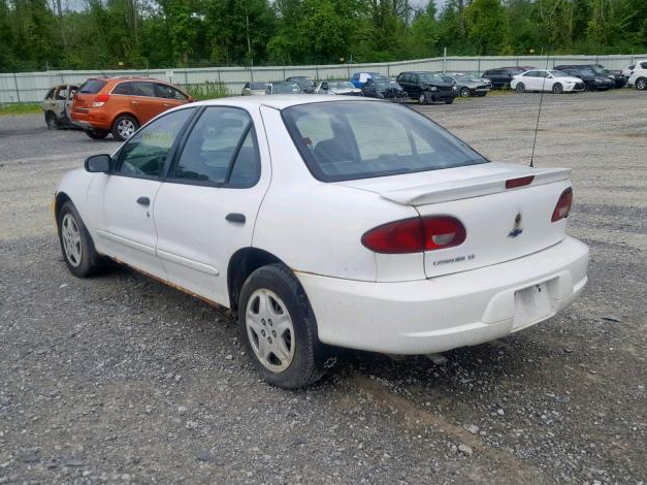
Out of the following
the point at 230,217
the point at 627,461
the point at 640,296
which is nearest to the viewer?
the point at 627,461

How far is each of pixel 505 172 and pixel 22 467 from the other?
281 cm

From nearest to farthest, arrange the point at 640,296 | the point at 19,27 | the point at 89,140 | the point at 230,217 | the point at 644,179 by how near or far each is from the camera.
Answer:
the point at 230,217 → the point at 640,296 → the point at 644,179 → the point at 89,140 → the point at 19,27

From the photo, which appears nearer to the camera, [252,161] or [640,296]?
[252,161]

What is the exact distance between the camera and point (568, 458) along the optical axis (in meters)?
3.02

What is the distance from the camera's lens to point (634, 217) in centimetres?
770

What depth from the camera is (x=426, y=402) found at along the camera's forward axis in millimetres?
3542

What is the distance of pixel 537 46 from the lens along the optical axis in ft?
213

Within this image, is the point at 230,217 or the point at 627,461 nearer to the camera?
the point at 627,461

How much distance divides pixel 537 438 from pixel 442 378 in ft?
2.38

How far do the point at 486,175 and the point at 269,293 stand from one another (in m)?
1.31

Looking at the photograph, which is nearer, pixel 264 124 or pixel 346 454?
pixel 346 454

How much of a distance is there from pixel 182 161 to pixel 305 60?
52159mm

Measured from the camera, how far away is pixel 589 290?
17.2ft

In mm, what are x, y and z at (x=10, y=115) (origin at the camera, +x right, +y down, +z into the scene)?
(-16154, -6584, 34720)

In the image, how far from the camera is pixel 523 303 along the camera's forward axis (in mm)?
3352

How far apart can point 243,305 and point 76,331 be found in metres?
1.54

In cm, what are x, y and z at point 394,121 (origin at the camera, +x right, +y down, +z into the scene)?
(46, -78, 431)

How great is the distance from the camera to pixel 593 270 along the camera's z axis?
572cm

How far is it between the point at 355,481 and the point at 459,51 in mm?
68033

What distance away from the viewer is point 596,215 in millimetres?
7866

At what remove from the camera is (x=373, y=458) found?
306cm

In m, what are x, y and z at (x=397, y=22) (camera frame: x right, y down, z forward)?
(8.15, -24.16, 73.69)
